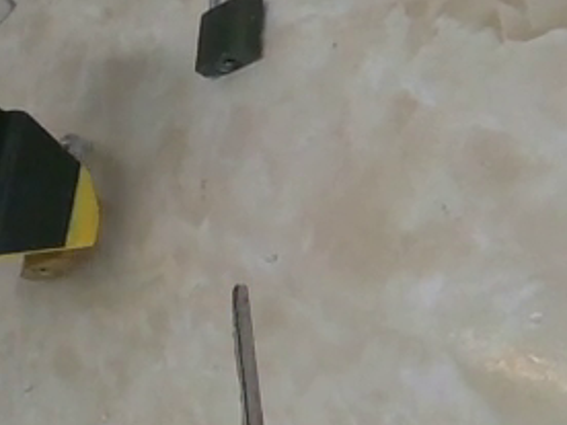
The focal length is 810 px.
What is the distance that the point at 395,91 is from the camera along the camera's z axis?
10.99 inches

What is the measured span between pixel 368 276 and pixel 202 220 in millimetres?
93

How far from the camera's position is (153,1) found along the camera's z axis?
1.356 feet

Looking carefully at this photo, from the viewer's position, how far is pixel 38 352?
38.8cm

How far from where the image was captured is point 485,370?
0.739ft

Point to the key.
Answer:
(247, 374)

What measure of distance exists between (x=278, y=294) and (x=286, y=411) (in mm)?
42

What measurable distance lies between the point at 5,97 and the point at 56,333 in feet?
0.630

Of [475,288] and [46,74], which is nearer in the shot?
[475,288]

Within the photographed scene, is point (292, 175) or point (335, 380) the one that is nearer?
point (335, 380)

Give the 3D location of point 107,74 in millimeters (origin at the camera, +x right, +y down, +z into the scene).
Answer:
(-93, -72, 423)

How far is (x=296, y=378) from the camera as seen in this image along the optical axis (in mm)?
271

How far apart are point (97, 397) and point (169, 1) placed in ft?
0.640

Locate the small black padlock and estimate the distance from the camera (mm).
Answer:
(235, 25), 339 mm

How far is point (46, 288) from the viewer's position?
401 mm

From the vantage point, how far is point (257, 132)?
0.323 meters

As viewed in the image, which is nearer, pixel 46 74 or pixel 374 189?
pixel 374 189

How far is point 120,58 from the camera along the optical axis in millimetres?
418

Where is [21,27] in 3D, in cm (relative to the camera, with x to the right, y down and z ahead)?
(-17.1, -12.0, 52.0)
